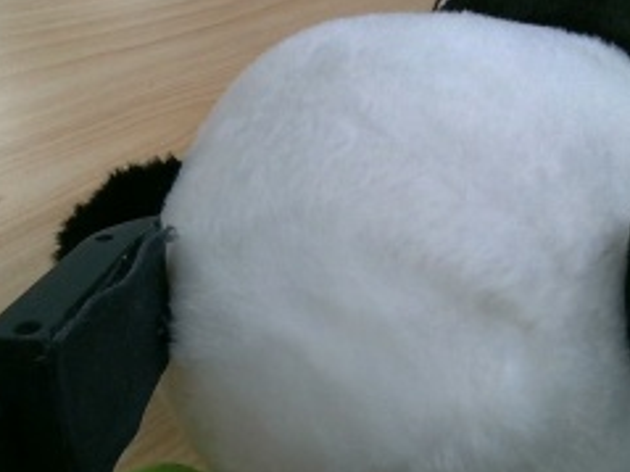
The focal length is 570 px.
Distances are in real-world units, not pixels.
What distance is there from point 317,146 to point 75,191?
12.4 centimetres

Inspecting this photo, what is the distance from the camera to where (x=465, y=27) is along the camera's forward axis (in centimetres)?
11.2

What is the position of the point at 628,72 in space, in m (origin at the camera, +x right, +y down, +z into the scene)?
(0.062, -0.032, 0.110)

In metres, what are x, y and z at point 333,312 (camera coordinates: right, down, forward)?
(0.003, 0.013, 0.096)

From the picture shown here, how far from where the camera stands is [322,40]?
0.379 ft

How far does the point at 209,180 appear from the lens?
11.1 cm

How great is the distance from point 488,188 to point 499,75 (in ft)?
0.07

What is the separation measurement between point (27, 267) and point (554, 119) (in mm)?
151

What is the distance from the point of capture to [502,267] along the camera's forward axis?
9.3 cm

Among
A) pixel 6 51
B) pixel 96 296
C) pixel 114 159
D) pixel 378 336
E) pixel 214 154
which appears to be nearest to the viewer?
pixel 96 296

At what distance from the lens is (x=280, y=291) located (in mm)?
99

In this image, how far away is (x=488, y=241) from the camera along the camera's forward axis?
0.09m

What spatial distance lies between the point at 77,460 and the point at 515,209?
2.94 inches

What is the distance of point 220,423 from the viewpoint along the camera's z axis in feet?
0.34

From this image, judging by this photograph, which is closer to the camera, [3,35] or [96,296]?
[96,296]

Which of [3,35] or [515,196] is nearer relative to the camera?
[515,196]

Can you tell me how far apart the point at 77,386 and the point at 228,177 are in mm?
52

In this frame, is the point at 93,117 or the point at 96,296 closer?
the point at 96,296

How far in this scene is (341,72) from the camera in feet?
0.36

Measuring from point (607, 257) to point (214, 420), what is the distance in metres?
0.07

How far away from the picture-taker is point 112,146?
0.22 m

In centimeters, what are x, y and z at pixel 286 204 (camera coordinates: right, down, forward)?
(-0.5, -0.6, 10.2)

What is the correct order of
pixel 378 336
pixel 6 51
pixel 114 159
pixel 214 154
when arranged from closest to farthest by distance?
1. pixel 378 336
2. pixel 214 154
3. pixel 114 159
4. pixel 6 51
